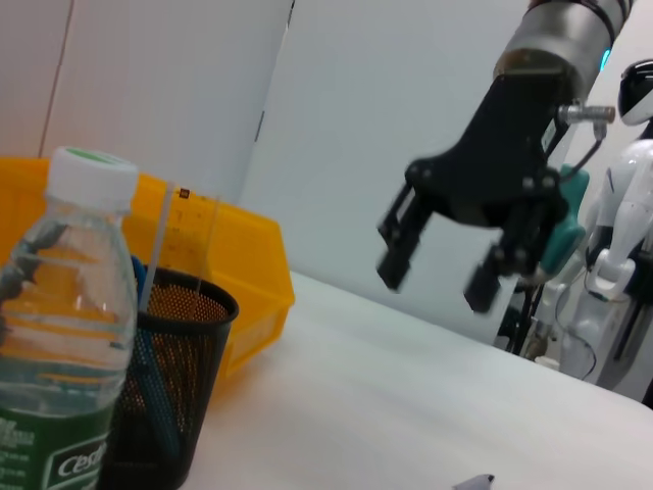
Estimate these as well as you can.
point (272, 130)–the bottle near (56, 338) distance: 670 mm
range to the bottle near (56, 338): 231 mm
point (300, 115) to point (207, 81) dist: 182 mm
